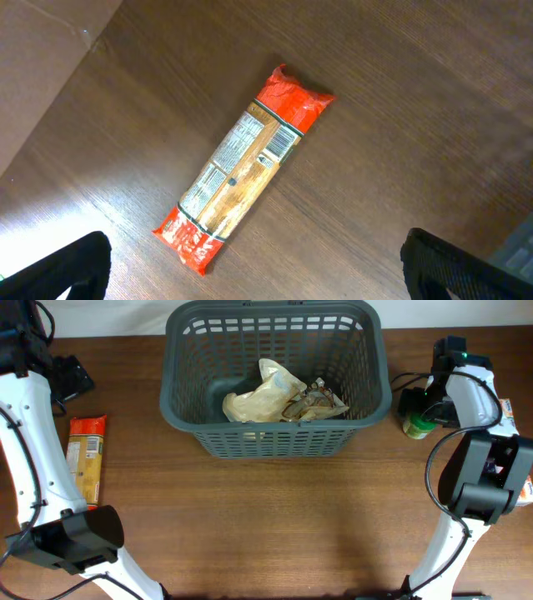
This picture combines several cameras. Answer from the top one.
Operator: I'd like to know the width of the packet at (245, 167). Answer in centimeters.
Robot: about 8.3 centimeters
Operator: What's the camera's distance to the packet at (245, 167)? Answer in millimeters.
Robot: about 357 millimeters
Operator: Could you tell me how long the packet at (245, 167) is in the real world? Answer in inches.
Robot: about 11.0 inches
